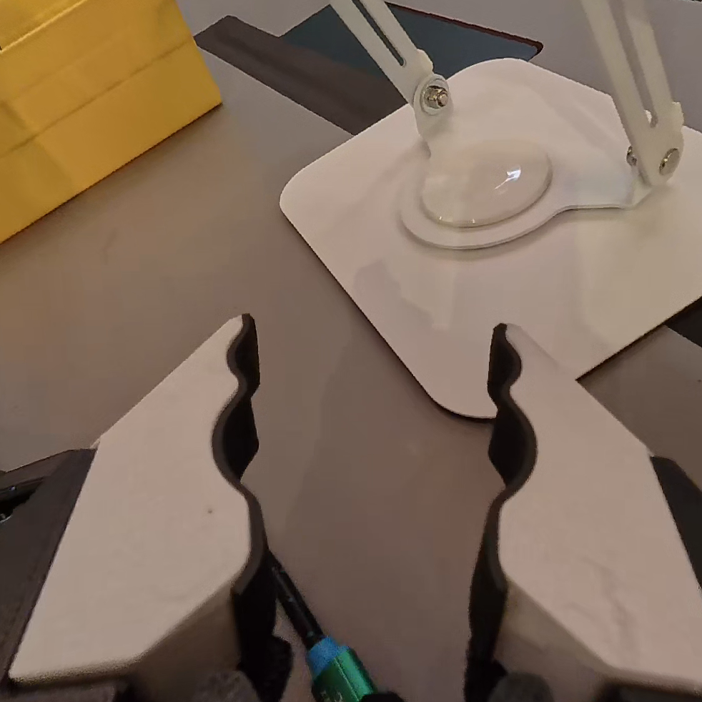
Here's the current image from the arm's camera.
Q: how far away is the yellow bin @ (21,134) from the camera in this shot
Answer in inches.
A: Approximately 16.6 in.
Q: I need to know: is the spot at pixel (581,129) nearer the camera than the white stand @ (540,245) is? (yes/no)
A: No.
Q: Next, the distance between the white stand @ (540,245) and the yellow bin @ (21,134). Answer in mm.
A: Approximately 373 mm.
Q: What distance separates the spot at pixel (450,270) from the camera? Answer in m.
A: Approximately 0.260 m.
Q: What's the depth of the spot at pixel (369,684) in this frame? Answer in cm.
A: Approximately 16.2 cm.
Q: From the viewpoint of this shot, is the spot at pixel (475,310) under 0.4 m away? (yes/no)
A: Yes.
